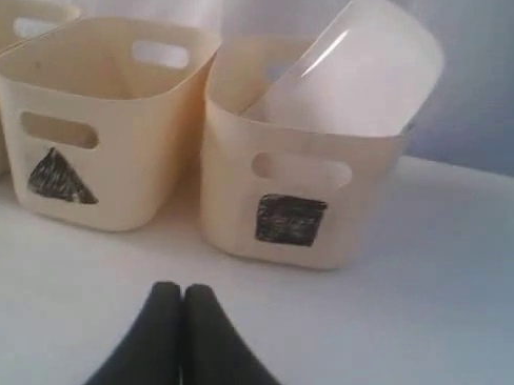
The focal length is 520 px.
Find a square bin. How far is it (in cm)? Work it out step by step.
Position in the image: (237, 196)
Opposite edges: (205, 136), (392, 169)
Size in the image = √((392 - 205)² + (169 - 136)²) = 190 px
Physical size ≈ 15.4 cm
Depth = focal length · physical size / size in the image = 520 · 15.4 / 190 = 42.1 cm
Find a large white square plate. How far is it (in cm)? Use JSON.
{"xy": [361, 69], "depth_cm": 52.5}
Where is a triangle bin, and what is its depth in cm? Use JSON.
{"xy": [153, 127], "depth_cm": 46.9}
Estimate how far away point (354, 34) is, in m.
0.551
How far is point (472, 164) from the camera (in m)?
0.696
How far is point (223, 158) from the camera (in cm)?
44.5
